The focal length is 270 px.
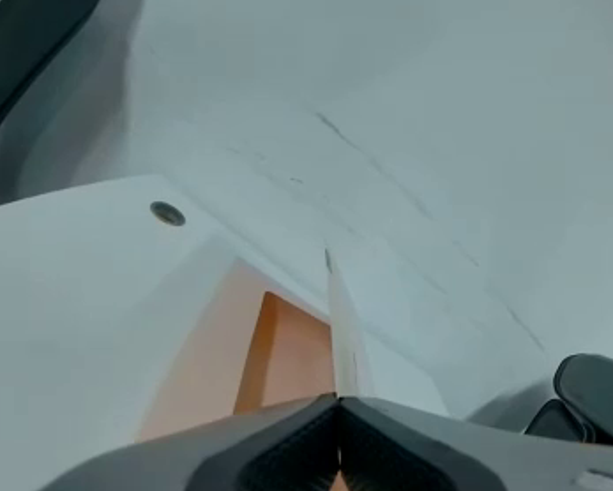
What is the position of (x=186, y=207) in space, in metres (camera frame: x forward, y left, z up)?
(0.541, 0.251, 0.081)

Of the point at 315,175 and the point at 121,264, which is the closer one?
the point at 121,264

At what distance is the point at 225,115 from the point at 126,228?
0.308 metres

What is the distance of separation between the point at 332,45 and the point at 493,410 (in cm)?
127.8

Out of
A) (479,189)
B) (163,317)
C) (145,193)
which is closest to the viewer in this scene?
(163,317)

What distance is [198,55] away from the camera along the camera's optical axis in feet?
1.621

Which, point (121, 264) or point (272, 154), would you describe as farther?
point (272, 154)

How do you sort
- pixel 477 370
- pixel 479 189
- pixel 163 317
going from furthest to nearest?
pixel 477 370, pixel 479 189, pixel 163 317

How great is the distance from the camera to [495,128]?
0.495m

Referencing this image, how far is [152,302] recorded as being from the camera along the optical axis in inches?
12.32

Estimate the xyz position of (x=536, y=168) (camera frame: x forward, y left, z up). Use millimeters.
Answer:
(510, -557, 204)

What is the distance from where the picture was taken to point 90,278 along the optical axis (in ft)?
0.885

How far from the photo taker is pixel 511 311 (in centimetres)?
63.1

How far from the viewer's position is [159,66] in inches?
19.76

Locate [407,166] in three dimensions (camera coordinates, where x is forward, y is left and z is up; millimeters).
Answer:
(540, -213, 173)

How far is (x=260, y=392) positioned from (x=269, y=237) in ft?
1.204

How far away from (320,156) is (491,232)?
0.454 meters

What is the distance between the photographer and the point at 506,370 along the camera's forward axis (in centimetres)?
69.9

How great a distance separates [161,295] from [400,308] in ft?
1.780

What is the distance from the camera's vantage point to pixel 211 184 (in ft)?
1.892

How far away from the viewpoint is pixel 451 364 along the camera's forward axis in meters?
0.696

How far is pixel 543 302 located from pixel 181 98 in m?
1.106

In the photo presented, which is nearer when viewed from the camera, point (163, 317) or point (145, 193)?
point (163, 317)
